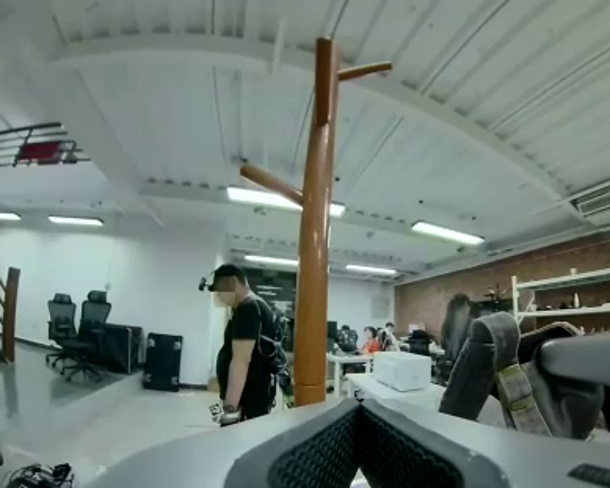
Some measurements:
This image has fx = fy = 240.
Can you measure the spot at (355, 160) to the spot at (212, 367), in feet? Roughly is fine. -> 13 ft
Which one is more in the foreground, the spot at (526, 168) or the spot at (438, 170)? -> the spot at (526, 168)
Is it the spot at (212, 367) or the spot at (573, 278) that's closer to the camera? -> the spot at (573, 278)
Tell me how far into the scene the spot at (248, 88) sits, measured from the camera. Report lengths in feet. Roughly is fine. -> 6 ft
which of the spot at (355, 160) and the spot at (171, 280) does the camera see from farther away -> the spot at (171, 280)
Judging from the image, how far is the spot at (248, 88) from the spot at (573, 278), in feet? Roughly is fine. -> 13 ft
